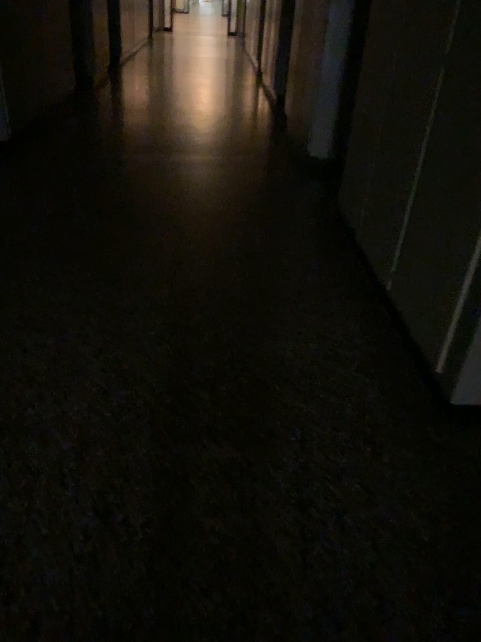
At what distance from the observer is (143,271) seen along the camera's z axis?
2916mm

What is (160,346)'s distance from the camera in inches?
91.3

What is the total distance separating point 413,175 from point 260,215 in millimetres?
1574

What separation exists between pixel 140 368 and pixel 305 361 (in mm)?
699

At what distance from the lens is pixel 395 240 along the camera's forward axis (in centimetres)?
248

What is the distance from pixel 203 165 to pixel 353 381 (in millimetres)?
3005

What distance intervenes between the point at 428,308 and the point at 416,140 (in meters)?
0.75

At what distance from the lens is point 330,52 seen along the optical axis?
4504 millimetres

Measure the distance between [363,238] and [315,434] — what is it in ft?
4.73

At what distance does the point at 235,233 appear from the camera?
3.46m

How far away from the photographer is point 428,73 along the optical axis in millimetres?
2184

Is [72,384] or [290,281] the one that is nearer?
[72,384]

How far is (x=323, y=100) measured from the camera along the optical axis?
4.67m

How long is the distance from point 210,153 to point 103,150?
978mm

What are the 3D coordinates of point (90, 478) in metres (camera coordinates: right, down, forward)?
(-0.47, 0.52, 1.67)

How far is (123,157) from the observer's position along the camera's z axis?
4.67m

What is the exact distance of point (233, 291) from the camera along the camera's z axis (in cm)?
279

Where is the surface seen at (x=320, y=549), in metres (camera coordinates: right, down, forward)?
(0.23, 0.67, 1.51)

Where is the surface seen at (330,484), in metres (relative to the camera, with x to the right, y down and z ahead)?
(0.29, 0.55, 1.72)
